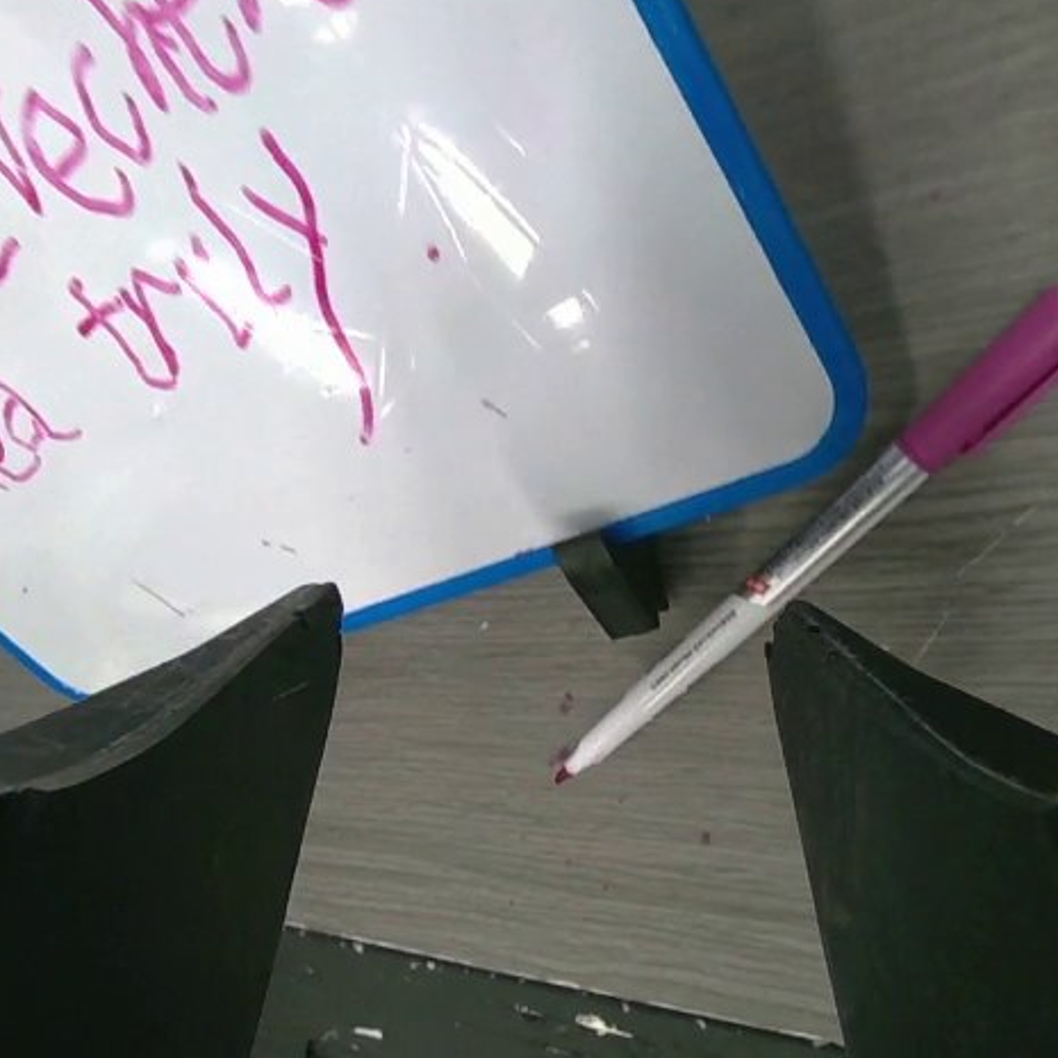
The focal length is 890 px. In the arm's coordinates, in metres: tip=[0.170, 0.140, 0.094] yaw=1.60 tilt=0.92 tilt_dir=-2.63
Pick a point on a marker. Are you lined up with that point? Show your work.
Marker: pixel (1047, 340)
Spot straight below the gripper: (731, 557)
Offset right in the picture: about 0.067 m
Offset up in the picture: about 0.050 m
Picture right, in the arm's axes = (cos(yaw), sin(yaw)) = (cos(1.60), sin(1.60)) = (-0.029, 1.000)
Picture up, in the arm's axes = (-sin(yaw), cos(yaw)) = (-1.000, -0.029)
Move = offset right * picture right + offset up * picture up = 0.067 * (-0.029, 1.000) + 0.050 * (-1.000, -0.029) = (-0.052, 0.066) m
Target = tip + move = (0.170, 0.140) + (-0.052, 0.066) = (0.118, 0.206) m
Distance to move = sqrt((-0.052)^2 + 0.066^2) = 0.084 m
Lined up (within 0.02 m)? 0.084 >= 0.02, so no
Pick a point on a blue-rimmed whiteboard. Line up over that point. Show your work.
Blue-rimmed whiteboard: pixel (258, 278)
Spot straight below the gripper: (731, 557)
Offset right in the picture: about -0.076 m
Offset up in the picture: about 0.062 m
Picture right, in the arm's axes = (cos(yaw), sin(yaw)) = (cos(1.60), sin(1.60)) = (-0.029, 1.000)
Picture up, in the arm's axes = (-sin(yaw), cos(yaw)) = (-1.000, -0.029)
Move = offset right * picture right + offset up * picture up = -0.076 * (-0.029, 1.000) + 0.062 * (-1.000, -0.029) = (-0.060, -0.078) m
Target = tip + move = (0.170, 0.140) + (-0.060, -0.078) = (0.110, 0.062) m
Distance to move = sqrt((-0.060)^2 + (-0.078)^2) = 0.098 m
Lined up to begin with (within 0.02 m)? 0.098 >= 0.02, so no
